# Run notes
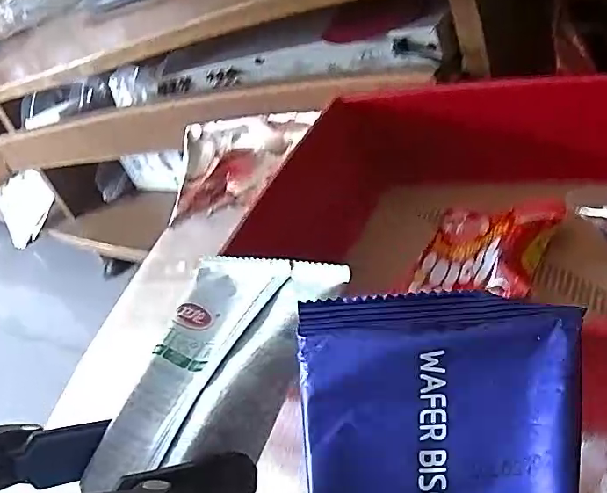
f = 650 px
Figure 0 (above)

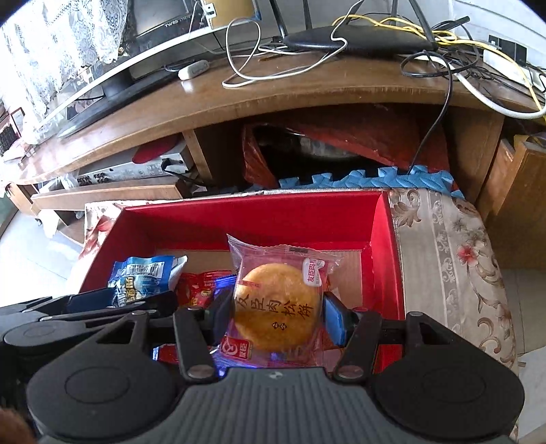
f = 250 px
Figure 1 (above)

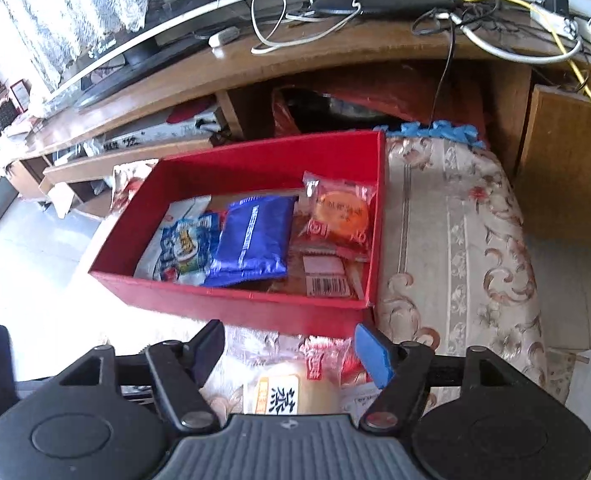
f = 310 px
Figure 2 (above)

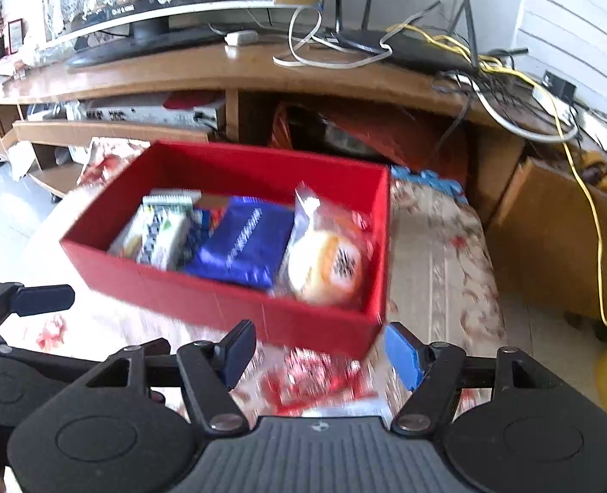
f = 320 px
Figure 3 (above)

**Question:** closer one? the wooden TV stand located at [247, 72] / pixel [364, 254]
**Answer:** pixel [364, 254]

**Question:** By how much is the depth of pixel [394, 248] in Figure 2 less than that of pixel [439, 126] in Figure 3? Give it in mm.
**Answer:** 208

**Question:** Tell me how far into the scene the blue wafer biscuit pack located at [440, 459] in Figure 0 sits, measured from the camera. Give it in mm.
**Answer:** 119

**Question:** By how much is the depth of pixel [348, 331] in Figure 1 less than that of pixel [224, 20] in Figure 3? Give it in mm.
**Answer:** 576

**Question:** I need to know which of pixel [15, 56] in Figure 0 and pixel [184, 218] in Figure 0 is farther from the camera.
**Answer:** pixel [15, 56] in Figure 0

